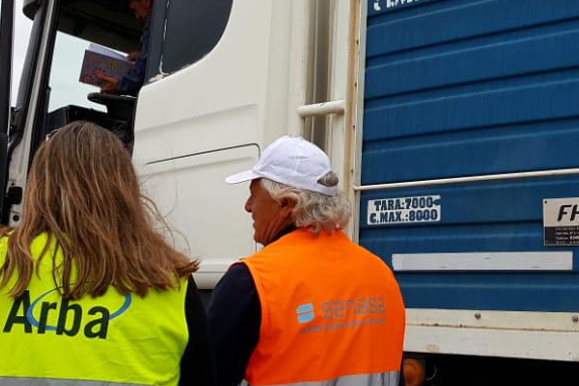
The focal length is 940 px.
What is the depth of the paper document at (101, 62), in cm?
416.4
